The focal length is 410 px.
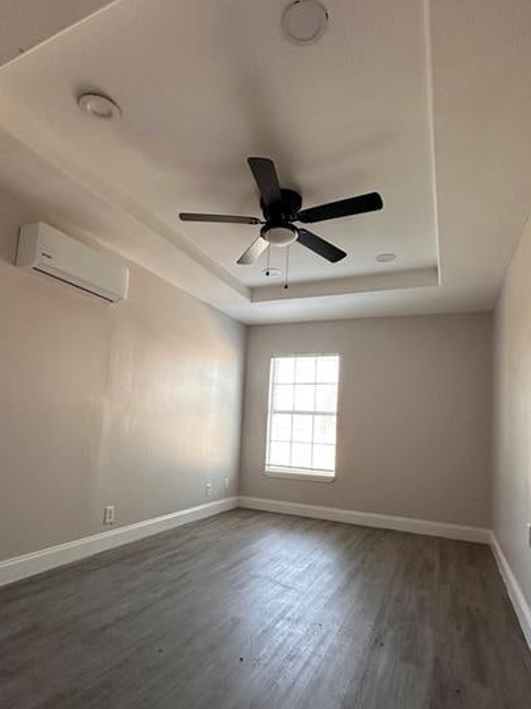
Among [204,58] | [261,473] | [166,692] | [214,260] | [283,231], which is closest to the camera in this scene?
[166,692]

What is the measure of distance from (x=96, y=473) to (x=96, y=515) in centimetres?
36

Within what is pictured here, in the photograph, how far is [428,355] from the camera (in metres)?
4.96

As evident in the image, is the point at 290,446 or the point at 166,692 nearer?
the point at 166,692

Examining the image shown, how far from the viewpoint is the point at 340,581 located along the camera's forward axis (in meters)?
2.93

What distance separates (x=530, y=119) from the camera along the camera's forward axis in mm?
1967

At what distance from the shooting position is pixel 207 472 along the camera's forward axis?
488cm

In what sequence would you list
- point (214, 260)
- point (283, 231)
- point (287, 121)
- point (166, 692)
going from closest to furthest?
point (166, 692)
point (287, 121)
point (283, 231)
point (214, 260)

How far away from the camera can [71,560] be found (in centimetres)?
298

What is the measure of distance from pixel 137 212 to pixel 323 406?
3358 millimetres

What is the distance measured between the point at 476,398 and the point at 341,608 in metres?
3.05

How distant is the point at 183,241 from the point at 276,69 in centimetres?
190

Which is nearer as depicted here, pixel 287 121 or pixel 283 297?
pixel 287 121

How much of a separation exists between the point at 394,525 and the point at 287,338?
8.99 ft

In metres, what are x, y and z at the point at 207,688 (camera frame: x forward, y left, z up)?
(1.60, 0.25, -1.43)

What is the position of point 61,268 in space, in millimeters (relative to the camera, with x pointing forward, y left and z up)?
(2824, 1412, 577)

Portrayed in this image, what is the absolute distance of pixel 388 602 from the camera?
8.53ft

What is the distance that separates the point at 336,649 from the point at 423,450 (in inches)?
124

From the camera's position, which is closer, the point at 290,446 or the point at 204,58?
the point at 204,58

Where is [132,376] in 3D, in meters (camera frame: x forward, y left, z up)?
(3.75, 1.25, -0.22)

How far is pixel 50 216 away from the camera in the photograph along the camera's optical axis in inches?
119

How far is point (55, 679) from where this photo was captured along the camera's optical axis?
160 centimetres

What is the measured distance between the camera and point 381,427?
4998mm
